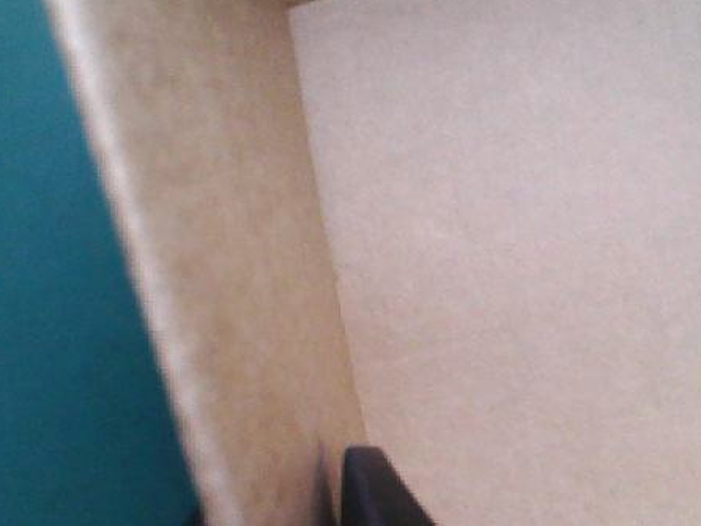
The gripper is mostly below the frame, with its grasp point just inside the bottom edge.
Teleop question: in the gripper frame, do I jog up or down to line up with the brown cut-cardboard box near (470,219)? Up.
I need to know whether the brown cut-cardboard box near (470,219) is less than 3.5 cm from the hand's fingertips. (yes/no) No.
